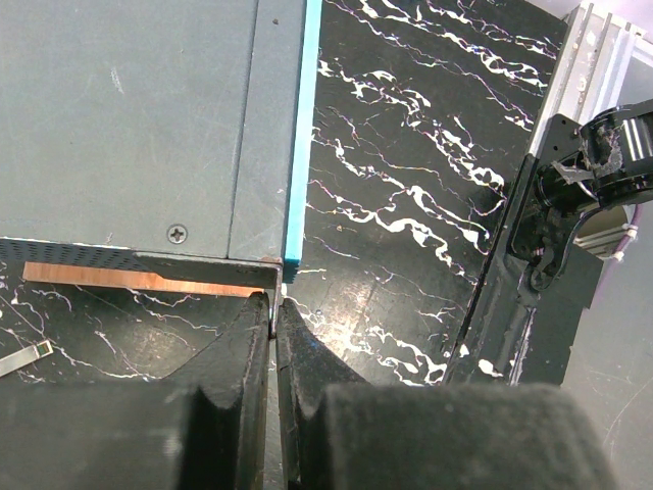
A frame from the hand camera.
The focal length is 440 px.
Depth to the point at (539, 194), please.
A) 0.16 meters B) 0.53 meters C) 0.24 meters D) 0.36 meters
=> B) 0.53 meters
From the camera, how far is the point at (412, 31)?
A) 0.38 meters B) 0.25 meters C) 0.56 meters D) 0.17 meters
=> C) 0.56 meters
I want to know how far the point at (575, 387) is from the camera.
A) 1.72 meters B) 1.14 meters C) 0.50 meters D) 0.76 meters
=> C) 0.50 meters
